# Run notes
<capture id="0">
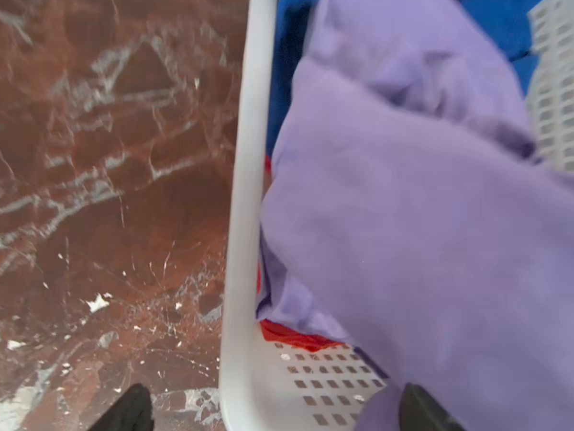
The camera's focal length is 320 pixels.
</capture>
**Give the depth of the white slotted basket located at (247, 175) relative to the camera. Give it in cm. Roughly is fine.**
Roughly 15 centimetres.

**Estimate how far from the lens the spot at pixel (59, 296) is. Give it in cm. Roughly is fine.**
Roughly 20 centimetres.

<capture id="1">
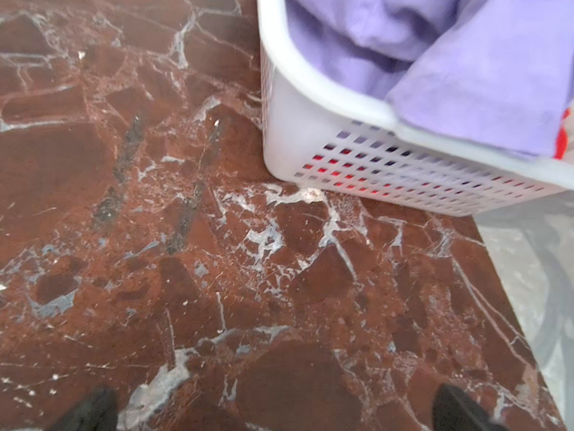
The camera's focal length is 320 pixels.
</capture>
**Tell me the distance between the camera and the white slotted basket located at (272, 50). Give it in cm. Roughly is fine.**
Roughly 13 centimetres.

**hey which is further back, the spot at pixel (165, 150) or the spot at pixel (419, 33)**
The spot at pixel (165, 150).

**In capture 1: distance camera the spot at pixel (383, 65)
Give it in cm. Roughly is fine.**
Roughly 20 centimetres.

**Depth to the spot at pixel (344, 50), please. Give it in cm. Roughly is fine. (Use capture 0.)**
Roughly 17 centimetres.

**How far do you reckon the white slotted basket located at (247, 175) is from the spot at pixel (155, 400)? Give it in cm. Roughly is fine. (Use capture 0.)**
Roughly 17 centimetres.

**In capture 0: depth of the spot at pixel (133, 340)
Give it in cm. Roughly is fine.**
Roughly 21 centimetres.

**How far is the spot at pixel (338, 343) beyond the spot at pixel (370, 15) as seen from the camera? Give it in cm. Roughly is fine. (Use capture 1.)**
Roughly 4 centimetres.

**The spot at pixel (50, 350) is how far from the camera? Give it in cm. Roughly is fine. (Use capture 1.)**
Roughly 14 centimetres.

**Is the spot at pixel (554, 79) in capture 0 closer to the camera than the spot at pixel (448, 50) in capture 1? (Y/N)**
N.

